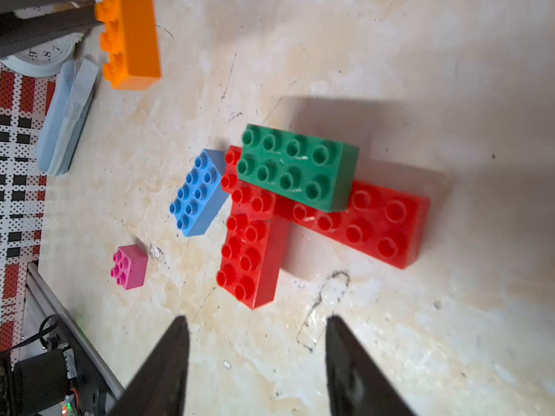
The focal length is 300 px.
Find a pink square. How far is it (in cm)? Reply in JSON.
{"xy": [129, 268], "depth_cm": 30.5}
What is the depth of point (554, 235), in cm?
11.7
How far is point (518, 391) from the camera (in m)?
0.121
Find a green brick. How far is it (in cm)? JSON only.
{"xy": [301, 166], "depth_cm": 15.2}
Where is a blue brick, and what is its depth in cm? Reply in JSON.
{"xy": [200, 200], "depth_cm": 22.9}
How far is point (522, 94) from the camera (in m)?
0.126
